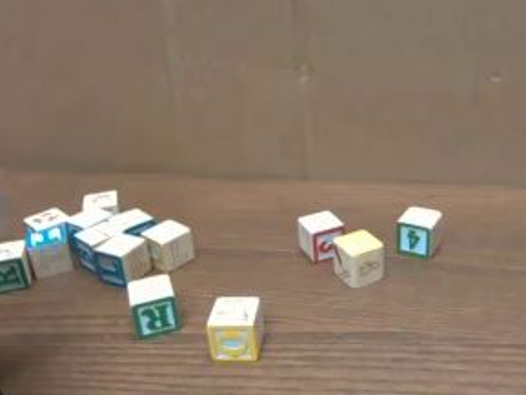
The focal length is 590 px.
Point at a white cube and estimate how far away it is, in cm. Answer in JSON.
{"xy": [170, 235], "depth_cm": 48.5}
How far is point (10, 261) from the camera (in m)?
0.46
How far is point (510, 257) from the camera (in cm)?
48.4
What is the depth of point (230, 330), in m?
0.37
